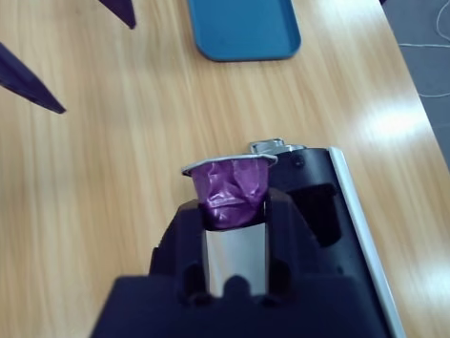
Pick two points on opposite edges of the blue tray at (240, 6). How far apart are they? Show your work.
Actual size ≈ 16.8 cm
Opposite edges: (190, 14), (294, 14)
Size in the image = 294 − 190 = 104 px
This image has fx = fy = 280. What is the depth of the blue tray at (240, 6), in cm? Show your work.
Distance from the camera = focal length × actual size ÷ size in the image = 280 × 16.8 ÷ 104 = 45.2 cm
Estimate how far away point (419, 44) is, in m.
1.491
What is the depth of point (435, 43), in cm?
151.4
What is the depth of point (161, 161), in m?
0.376
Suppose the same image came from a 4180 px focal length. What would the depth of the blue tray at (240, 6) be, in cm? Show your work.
Distance from the camera = focal length × actual size ÷ size in the image = 4180 × 16.8 ÷ 104 = 675.2 cm
